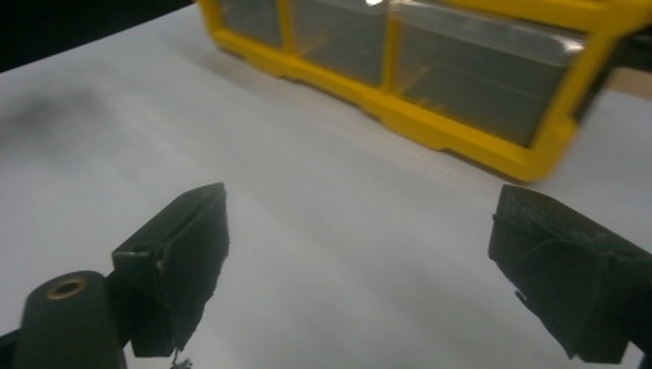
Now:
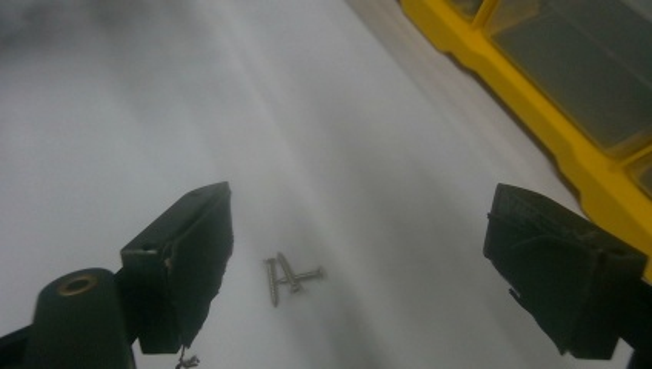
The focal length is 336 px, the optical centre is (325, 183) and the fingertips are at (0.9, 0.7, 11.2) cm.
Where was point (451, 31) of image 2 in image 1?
[275, 61]
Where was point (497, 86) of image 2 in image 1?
[315, 81]
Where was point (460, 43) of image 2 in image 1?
[282, 65]
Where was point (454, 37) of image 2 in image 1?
[278, 63]
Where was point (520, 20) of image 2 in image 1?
[316, 45]
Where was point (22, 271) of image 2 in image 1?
out of view
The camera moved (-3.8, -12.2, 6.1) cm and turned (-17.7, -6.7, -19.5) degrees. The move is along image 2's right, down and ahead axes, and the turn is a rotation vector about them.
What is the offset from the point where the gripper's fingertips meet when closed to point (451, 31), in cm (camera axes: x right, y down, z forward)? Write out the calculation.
Match in image 1: (275, 61)
Lens distortion: small
With the camera's turn undone = (275, 61) rotated by (17.7, 6.7, 19.5) degrees = (380, -79)
Parallax in y = -79 - 31 = -110 px
Pixels from centre = -79 - 183 = -262 px
Depth = (focal length * move down - pixels from centre * move ahead) / parallax = (336 * (-12.2) - (-262) * 6.1) / (-110) = (-4099.2 - (-1598.2)) / (-110) = -2501 / (-110) = 22.7 cm
Right of the camera ≈ 8.6 cm
Down from the camera ≈ -10.4 cm
From the fingertips = (right, down, depth) - fingertips = (8.6, -10.4, 22.7) - (0.9, 0.7, 11.2) = (7.7, -11.1, 11.5) cm
Between the fingers? no
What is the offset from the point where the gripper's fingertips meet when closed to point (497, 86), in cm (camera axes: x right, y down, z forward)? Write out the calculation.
Match in image 1: (315, 81)
Lens distortion: small
With the camera's turn undone = (315, 81) rotated by (17.7, 6.7, 19.5) degrees = (416, -38)
Parallax in y = -38 - 86 = -124 px
Pixels from centre = -38 - 183 = -221 px
Depth = (focal length * move down - pixels from centre * move ahead) / parallax = (336 * (-12.2) - (-221) * 6.1) / (-124) = (-4099.2 - (-1348.1)) / (-124) = -2751.1 / (-124) = 22.2 cm
Right of the camera ≈ 11.5 cm
Down from the camera ≈ -6.5 cm
From the fingertips = (right, down, depth) - fingertips = (11.5, -6.5, 22.2) - (0.9, 0.7, 11.2) = (10.6, -7.2, 11.0) cm
Between the fingers? no
